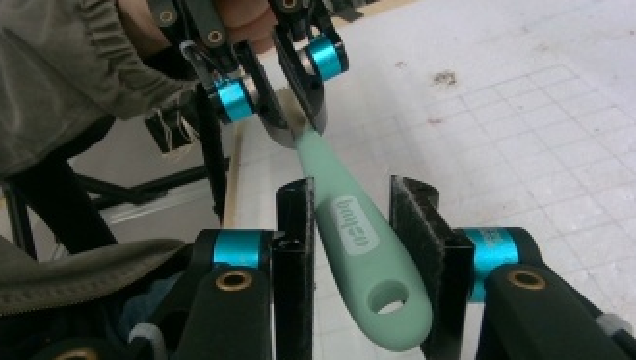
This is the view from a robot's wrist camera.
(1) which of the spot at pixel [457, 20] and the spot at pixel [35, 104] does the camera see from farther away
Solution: The spot at pixel [457, 20], by depth.
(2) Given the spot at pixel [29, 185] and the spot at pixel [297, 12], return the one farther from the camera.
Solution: Looks like the spot at pixel [29, 185].
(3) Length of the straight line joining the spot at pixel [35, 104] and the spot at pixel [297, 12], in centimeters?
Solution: I'd say 22.4 centimeters.
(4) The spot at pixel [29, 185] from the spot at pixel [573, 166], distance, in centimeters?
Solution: About 46.3 centimeters apart.
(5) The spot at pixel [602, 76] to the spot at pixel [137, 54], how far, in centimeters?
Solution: Somewhere around 29.3 centimeters.
